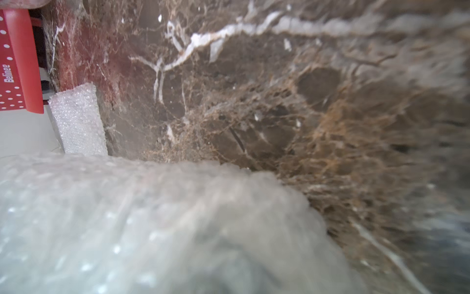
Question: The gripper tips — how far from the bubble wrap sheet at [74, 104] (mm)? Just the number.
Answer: 321

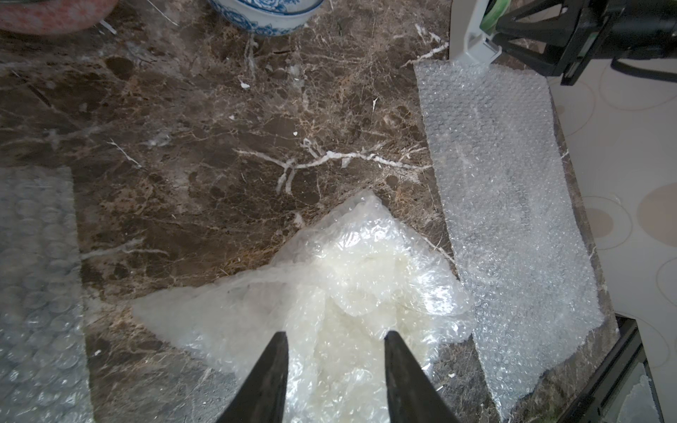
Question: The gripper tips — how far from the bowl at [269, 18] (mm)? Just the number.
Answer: 201

